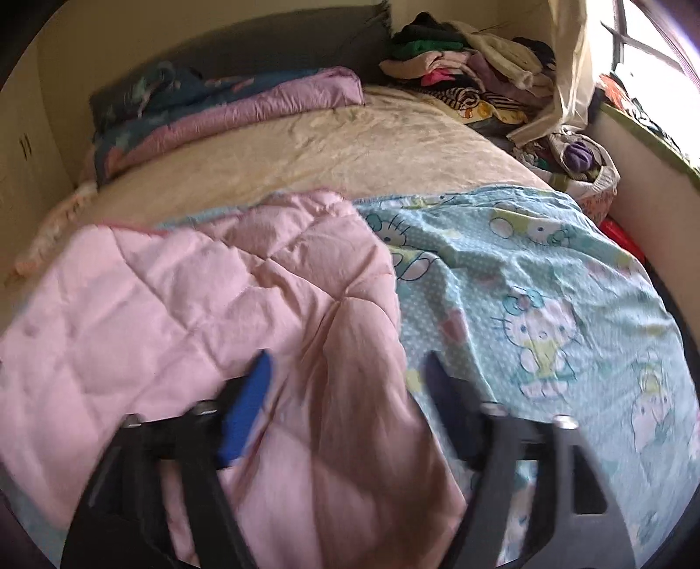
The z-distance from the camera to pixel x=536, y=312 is 7.8 inches.
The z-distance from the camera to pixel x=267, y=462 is 3.0 inches.
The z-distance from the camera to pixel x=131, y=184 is 23.9 inches.
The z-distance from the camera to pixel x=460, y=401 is 3.0 inches.
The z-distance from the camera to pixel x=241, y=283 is 5.6 inches.
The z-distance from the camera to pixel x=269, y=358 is 4.0 inches.
